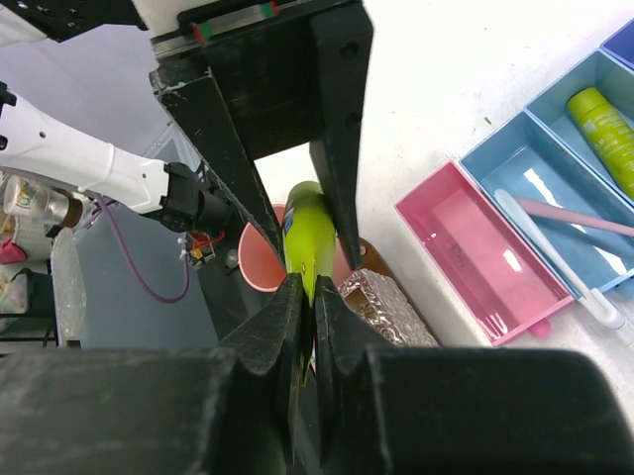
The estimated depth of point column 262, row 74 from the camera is 5.6 inches.
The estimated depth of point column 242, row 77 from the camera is 5.5 inches.
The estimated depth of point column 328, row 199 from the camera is 7.6 inches.
